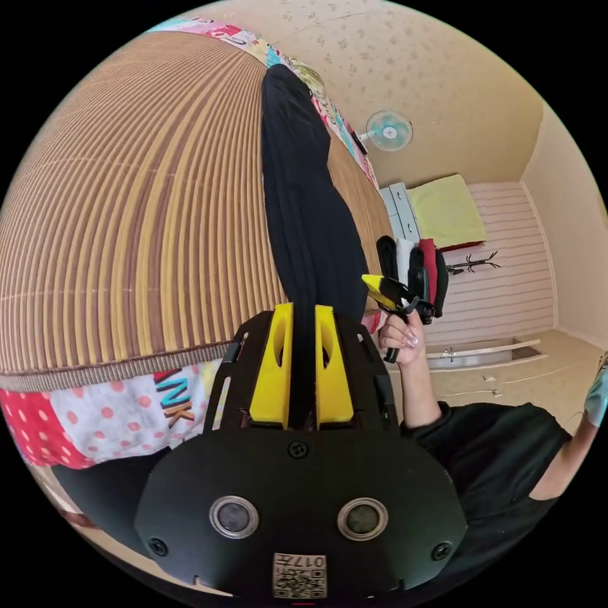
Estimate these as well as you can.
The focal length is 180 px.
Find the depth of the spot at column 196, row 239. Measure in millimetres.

147 mm, roughly.

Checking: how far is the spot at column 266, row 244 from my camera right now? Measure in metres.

About 0.219 m from the camera.

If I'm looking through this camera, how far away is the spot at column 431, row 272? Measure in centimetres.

Looks like 66.5 cm.

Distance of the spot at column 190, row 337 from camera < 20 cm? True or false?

true

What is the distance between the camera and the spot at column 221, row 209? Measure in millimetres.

Close to 171 mm.

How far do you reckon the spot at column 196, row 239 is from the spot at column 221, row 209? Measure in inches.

2.1 in

